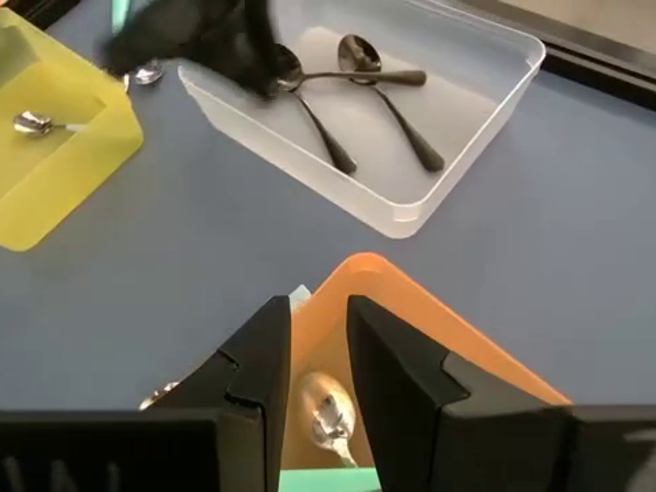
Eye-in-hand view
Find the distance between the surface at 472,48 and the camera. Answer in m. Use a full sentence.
From the lens, the surface at 472,48 is about 0.402 m away.
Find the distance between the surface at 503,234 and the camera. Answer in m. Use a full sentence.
From the lens, the surface at 503,234 is about 0.358 m away.
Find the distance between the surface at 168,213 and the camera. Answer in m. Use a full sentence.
From the lens, the surface at 168,213 is about 0.396 m away.
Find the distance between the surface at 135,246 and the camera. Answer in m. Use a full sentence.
From the lens, the surface at 135,246 is about 0.384 m away.
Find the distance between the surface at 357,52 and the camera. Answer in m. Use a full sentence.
From the lens, the surface at 357,52 is about 0.431 m away.
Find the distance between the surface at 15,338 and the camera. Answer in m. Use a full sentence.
From the lens, the surface at 15,338 is about 0.356 m away.
